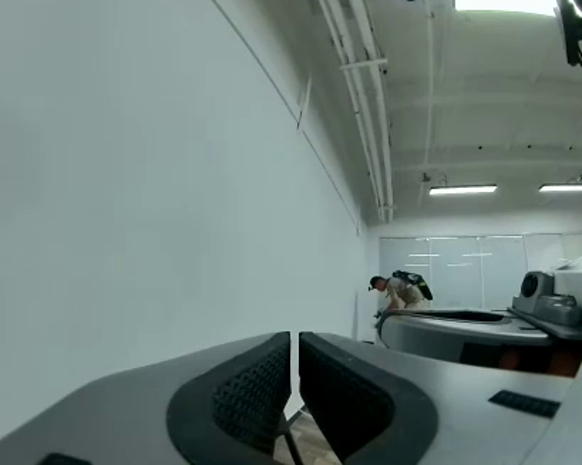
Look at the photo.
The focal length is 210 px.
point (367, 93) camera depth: 1.7m
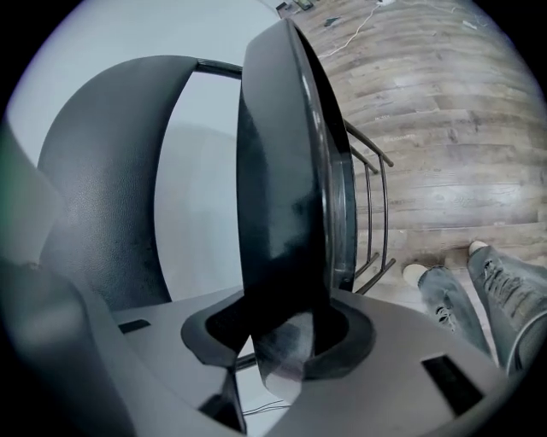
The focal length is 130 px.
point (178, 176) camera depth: 0.2m
